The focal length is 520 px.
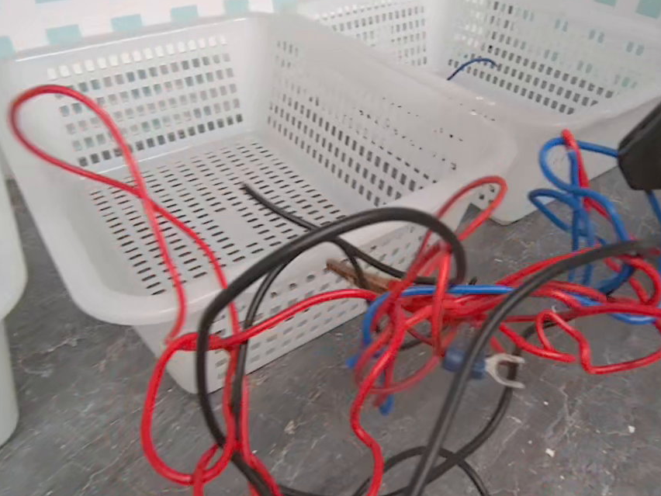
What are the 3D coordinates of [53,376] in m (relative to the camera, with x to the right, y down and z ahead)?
(-0.169, 0.074, 0.318)

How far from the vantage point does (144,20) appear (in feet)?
1.817

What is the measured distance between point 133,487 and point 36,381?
3.98 inches

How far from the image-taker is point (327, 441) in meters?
0.283

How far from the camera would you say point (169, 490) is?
0.261 meters

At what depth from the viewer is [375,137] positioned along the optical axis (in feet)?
1.397

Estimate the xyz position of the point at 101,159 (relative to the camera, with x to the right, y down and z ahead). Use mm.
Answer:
(-210, -74, 491)

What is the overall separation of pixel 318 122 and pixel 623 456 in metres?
0.345

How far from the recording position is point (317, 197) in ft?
1.528

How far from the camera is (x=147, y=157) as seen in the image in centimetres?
51.4

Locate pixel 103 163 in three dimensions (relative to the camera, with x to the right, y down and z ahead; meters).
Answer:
(-0.208, -0.071, 0.491)

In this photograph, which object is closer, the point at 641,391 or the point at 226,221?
the point at 641,391

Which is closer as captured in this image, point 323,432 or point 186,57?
point 323,432

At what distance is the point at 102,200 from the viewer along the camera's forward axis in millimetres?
459

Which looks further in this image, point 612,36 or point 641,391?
point 612,36

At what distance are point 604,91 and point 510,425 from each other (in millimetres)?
387

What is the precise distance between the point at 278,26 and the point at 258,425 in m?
0.368

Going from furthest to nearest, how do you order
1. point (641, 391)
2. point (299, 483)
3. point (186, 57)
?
point (186, 57)
point (641, 391)
point (299, 483)

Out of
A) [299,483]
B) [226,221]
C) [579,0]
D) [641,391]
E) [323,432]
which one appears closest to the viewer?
[299,483]

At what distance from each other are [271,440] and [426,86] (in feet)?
0.828

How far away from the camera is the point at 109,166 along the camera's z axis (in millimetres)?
494

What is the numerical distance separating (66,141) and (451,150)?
0.334 meters

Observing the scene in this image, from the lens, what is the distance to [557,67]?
0.570m
